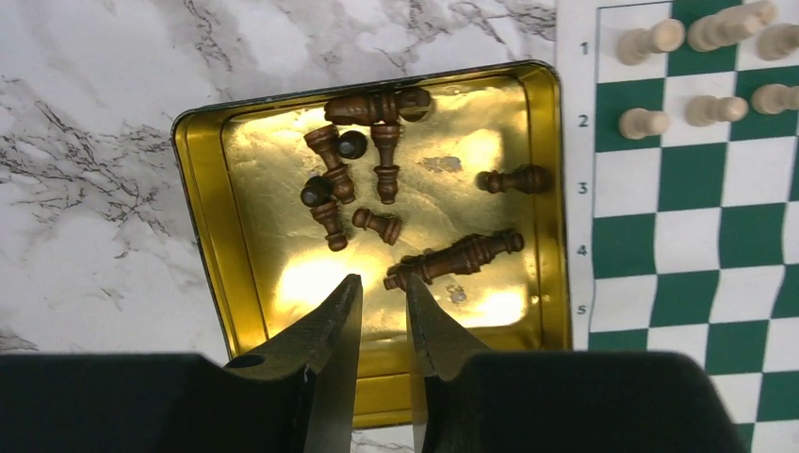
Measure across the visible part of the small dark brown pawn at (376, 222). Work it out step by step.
True size ≈ 2.7 cm
Opposite edges: (355, 212), (398, 234)
Apparent size = sqrt((398 - 355)^2 + (234 - 212)^2) = 48 px
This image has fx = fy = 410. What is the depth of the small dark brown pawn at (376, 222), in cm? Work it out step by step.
Depth = focal length * true size / apparent size = 410 * 2.7 / 48 = 23.1 cm
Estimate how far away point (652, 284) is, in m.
0.244
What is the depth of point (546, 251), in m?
0.225
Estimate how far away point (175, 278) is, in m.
0.250
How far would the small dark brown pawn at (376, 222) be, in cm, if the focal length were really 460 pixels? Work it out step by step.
Depth = focal length * true size / apparent size = 460 * 2.7 / 48 = 25.9 cm
